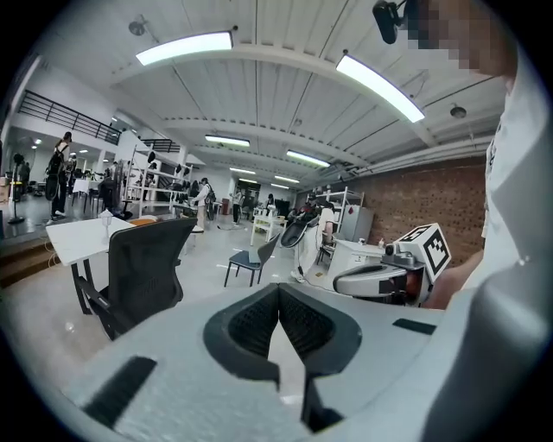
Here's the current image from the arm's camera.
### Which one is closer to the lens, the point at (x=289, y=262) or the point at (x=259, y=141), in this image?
the point at (x=289, y=262)

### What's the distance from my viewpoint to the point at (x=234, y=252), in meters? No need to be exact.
2.6 m

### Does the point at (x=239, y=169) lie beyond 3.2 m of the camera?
yes

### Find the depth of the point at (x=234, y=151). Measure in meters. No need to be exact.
4.2 m

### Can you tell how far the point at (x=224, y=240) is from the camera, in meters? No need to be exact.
3.2 m

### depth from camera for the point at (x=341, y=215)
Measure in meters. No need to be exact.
3.2 m

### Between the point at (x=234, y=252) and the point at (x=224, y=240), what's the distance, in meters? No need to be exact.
0.7 m

